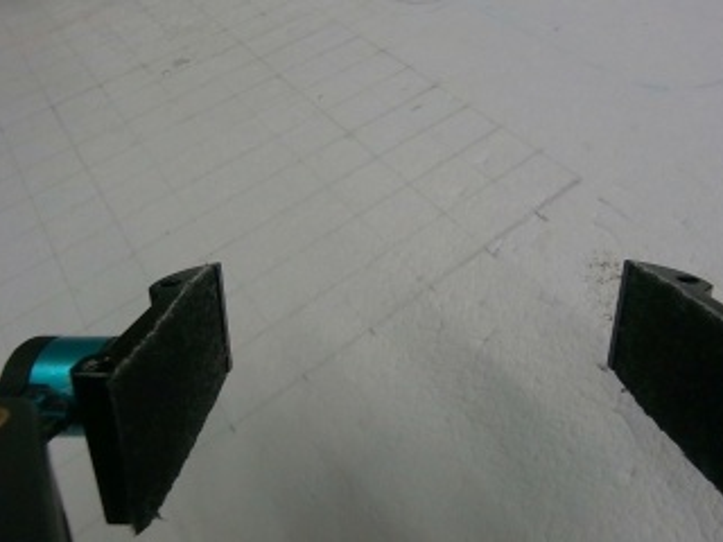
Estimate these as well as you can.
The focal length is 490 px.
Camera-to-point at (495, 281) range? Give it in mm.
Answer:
153 mm
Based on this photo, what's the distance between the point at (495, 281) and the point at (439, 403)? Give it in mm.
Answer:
44 mm
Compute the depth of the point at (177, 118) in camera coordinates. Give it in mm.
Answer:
221 mm
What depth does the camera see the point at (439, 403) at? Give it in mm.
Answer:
132 mm
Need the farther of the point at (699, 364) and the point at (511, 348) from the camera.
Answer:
The point at (511, 348)
